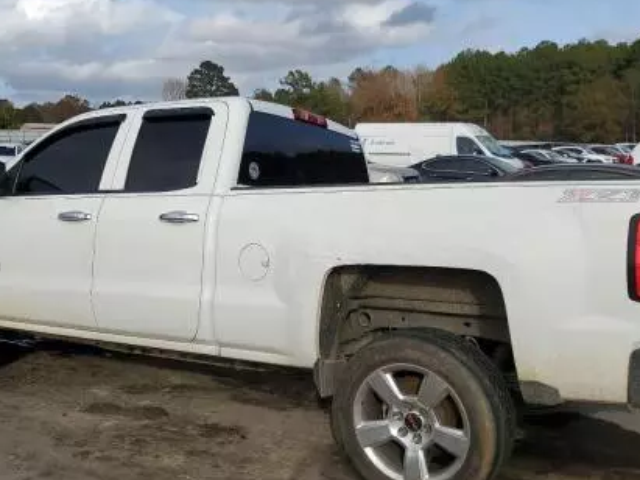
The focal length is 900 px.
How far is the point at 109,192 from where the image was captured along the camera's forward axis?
5.41m

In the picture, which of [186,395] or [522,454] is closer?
[522,454]

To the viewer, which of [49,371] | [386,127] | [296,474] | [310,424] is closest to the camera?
[296,474]

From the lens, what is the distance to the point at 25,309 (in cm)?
569

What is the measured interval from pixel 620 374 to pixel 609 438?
1.73m

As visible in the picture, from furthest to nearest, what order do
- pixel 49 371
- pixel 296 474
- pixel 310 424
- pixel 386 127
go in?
pixel 386 127 → pixel 49 371 → pixel 310 424 → pixel 296 474

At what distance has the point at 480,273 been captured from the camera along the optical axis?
4.20 metres

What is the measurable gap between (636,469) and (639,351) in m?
1.37

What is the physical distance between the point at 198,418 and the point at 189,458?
0.74 metres

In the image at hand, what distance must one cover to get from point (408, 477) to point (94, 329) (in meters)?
2.26

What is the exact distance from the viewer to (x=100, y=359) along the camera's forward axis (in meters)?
7.12

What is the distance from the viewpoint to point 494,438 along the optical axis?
157 inches

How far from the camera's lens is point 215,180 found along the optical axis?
5.00m

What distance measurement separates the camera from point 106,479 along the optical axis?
14.8 feet

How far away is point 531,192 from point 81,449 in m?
2.83

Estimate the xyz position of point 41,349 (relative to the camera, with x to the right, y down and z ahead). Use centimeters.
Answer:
(-235, 92, 744)

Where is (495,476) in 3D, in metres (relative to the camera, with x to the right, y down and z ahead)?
(0.82, 1.10, 4.21)

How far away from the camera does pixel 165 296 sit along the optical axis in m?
5.02

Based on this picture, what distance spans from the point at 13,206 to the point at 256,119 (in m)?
1.77

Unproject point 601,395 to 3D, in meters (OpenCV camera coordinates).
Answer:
(1.20, 0.66, 3.88)

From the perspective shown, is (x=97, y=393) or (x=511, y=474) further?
(x=97, y=393)

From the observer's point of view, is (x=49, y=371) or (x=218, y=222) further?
(x=49, y=371)

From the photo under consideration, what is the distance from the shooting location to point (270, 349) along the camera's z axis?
4703mm
